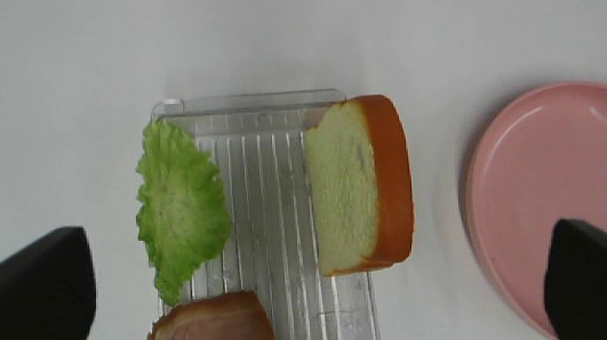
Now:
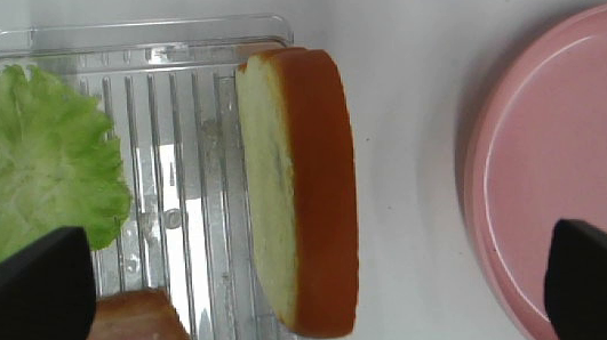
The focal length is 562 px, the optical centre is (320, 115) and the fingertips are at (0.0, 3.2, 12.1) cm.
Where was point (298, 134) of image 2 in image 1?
[375, 131]
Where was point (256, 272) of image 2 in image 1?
[322, 275]
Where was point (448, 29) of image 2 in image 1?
[444, 105]
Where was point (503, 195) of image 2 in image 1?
[495, 219]
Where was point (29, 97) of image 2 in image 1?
[174, 146]
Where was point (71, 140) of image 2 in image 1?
[194, 180]
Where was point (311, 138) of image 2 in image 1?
[382, 132]
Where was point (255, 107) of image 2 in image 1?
[334, 137]
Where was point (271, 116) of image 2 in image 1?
[352, 131]
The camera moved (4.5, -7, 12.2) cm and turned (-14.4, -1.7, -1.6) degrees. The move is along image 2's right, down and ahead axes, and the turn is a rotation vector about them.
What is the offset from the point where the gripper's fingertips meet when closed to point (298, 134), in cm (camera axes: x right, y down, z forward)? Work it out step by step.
In image 1: (375, 131)
Lens distortion: small
With the camera's turn undone = (375, 131) rotated by (14.4, 1.7, 1.6) degrees = (395, -11)
Disparity in y = -11 − 134 = -145 px
Pixels from centre = -11 − 115 = -126 px
Depth = (focal length × move down − pixels from centre × move ahead) ÷ disparity = (562 × (-7) − (-126) × 12.2) ÷ (-145) = (-3934 − (-1537.2)) ÷ (-145) = -2396.8 ÷ (-145) = 16.5 cm
Right of the camera = (x − centre x) × depth ÷ focal length = (298 − 320) × 16.5 ÷ 562 = -0.6 cm
Down from the camera = (y − centre y) × depth ÷ focal length = (134 − 115) × 16.5 ÷ 562 = 0.6 cm
From the fingertips = (right, down, depth) − fingertips = (-0.6, 0.6, 16.5) − (0.0, 3.2, 12.1) = (-0.6, -2.6, 4.4) cm
Would the fingertips close on that exact spot? no
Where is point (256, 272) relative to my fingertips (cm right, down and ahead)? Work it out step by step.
In image 1: (322, 275)
Lens distortion: small
With the camera's turn undone = (322, 275) rotated by (14.4, 1.7, 1.6) degrees = (336, 130)
Disparity in y = 130 − 272 = -142 px
Pixels from centre = 130 − 115 = 15 px
Depth = (focal length × move down − pixels from centre × move ahead) ÷ disparity = (562 × (-7) − 15 × 12.2) ÷ (-142) = (-3934 − 183) ÷ (-142) = -4117 ÷ (-142) = 29.0 cm
Right of the camera = (x − centre x) × depth ÷ focal length = (256 − 320) × 29.0 ÷ 562 = -3.3 cm
Down from the camera = (y − centre y) × depth ÷ focal length = (272 − 115) × 29.0 ÷ 562 = 8.1 cm
From the fingertips = (right, down, depth) − fingertips = (-3.3, 8.1, 29.0) − (0.0, 3.2, 12.1) = (-3.3, 4.9, 16.9) cm
Would the fingertips close on that exact spot? no
